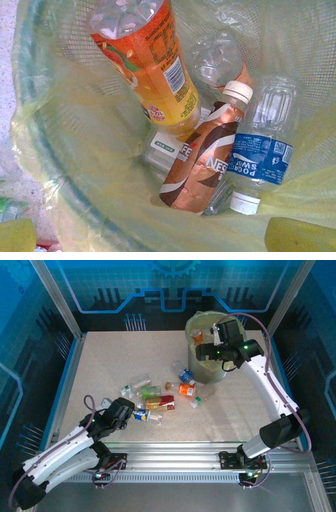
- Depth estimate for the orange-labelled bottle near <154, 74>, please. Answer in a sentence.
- The camera's distance to the orange-labelled bottle near <154, 74> comes out to 19 cm.
